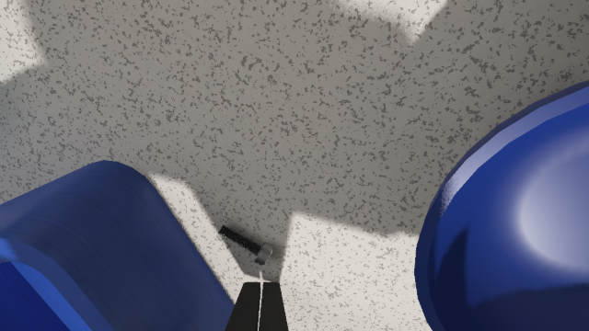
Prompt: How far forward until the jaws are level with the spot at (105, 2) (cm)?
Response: I'd say 1.9cm.

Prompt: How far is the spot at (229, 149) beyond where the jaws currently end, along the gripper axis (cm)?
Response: Still 0.9cm.

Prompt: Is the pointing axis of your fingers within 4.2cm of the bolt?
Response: yep

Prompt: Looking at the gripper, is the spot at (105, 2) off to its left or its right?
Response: Left for the spot at (105, 2).

